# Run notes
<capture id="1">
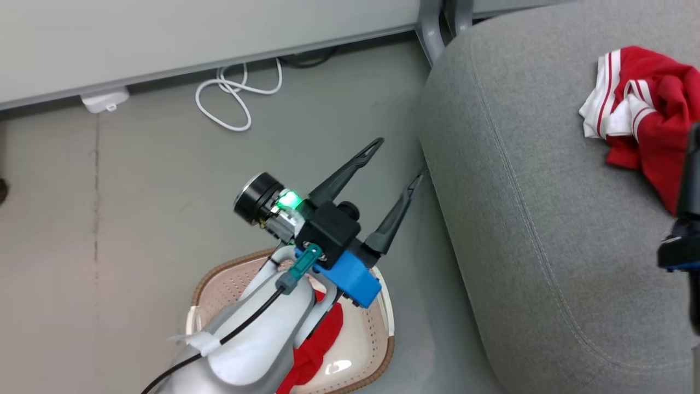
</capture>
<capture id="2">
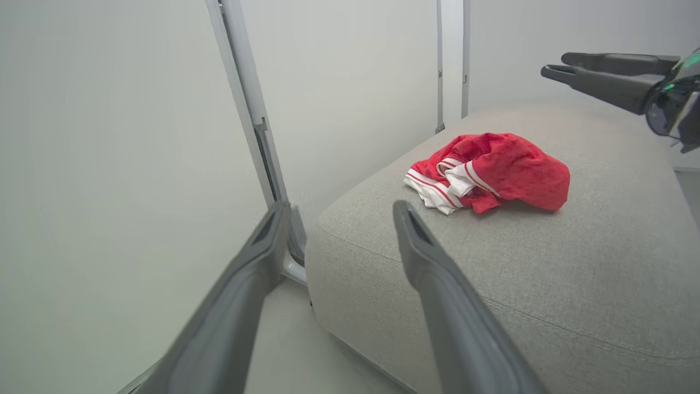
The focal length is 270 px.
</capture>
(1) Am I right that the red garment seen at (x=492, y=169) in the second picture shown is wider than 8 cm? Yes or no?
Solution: Yes
